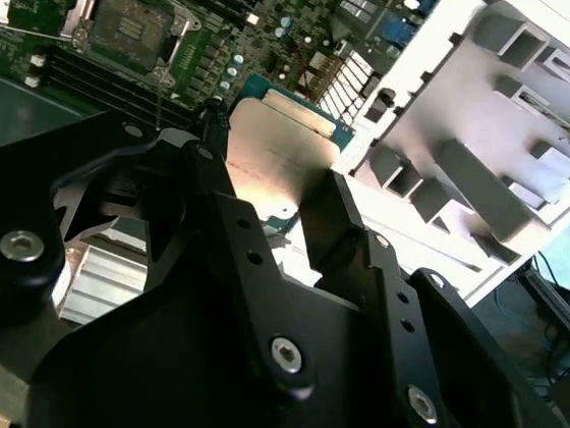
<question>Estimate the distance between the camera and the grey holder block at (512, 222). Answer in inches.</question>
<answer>About 11.7in from the camera.</answer>
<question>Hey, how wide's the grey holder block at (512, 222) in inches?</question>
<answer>Approximately 1.2in.</answer>
